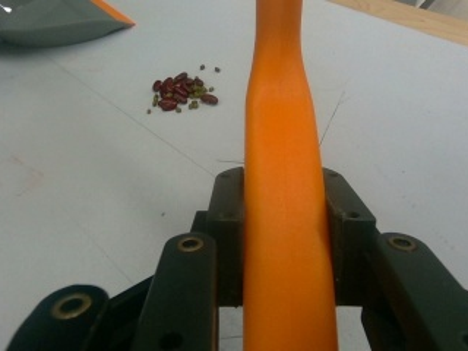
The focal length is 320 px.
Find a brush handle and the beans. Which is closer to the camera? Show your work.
Brush handle: at (282, 146), depth ≈ 9.7 cm
Beans: at (180, 91), depth ≈ 30.1 cm
Comparison: 9.7 < 30.1
Closer to the camera: brush handle
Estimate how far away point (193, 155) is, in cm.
25.8
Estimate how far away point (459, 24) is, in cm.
40.2
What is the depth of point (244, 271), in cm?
8.0
